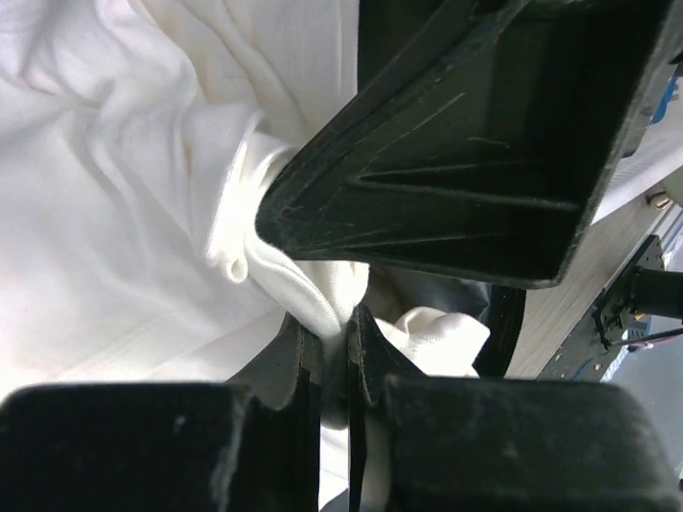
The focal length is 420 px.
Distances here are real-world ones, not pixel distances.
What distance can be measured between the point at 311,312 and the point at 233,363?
4.71 inches

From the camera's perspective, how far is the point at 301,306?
120 mm

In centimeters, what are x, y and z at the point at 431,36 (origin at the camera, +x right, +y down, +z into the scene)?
(1.5, -3.8, 7.1)

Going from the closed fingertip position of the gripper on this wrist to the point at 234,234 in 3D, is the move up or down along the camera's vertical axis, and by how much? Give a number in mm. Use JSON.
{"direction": "up", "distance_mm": 25}

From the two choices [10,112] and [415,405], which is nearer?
[415,405]

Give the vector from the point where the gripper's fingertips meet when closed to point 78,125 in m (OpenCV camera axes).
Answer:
(-0.119, -0.080, 0.043)

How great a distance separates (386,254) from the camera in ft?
0.368

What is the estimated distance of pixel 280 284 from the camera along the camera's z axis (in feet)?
0.394

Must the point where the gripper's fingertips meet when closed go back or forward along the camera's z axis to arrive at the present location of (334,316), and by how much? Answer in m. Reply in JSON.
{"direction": "back", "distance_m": 0.026}

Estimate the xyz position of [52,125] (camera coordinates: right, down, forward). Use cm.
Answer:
(-13.2, -6.1, 18.9)

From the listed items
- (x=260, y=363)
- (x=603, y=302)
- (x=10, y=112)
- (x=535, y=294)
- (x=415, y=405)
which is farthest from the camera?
(x=603, y=302)

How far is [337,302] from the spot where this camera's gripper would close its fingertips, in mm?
21

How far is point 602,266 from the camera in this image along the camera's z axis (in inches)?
21.48

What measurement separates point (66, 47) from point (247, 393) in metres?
0.221

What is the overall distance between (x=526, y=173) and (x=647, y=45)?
26 millimetres

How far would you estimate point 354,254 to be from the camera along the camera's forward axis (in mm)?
112

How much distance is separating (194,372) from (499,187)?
0.192 m

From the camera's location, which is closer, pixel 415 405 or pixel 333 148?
pixel 415 405

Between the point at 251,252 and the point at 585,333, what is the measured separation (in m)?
0.540

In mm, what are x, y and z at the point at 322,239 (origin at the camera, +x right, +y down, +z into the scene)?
(-5, -5, 110)

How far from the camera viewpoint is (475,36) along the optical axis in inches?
2.64

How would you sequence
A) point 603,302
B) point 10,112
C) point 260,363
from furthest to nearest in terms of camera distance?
point 603,302, point 10,112, point 260,363

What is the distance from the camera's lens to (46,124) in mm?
190

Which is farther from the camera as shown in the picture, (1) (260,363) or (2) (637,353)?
(2) (637,353)

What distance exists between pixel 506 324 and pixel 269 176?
0.179 metres

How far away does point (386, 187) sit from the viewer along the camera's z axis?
0.298ft

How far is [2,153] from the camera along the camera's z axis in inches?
7.03
